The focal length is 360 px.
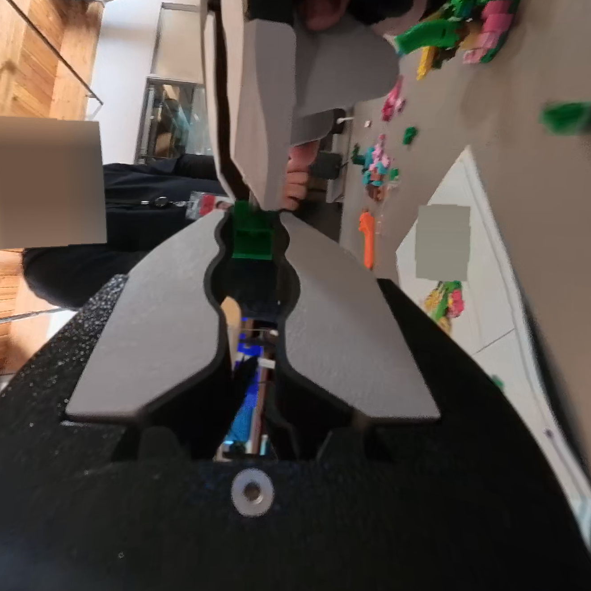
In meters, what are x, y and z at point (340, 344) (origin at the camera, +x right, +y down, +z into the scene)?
(0.009, 0.009, 0.081)

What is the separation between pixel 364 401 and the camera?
71 mm

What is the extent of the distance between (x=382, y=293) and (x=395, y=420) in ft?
0.109

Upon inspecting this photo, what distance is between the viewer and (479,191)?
0.231 metres

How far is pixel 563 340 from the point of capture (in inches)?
6.73

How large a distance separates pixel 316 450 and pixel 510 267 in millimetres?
160

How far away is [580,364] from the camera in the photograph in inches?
6.45

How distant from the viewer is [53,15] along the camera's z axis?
10.622ft

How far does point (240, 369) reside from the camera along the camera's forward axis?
1155 mm

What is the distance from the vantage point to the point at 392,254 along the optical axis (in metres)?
0.368

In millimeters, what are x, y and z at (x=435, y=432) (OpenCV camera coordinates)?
(22, 22, 69)

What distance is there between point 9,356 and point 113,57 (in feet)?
11.831

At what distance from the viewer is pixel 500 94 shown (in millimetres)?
215

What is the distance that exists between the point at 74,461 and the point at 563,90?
0.231 meters

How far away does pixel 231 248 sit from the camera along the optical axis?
126 millimetres

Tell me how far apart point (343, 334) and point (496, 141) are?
19.9 centimetres

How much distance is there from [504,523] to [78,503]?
59 mm

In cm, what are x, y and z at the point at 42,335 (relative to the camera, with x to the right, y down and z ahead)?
(-280.4, 42.0, 372.4)
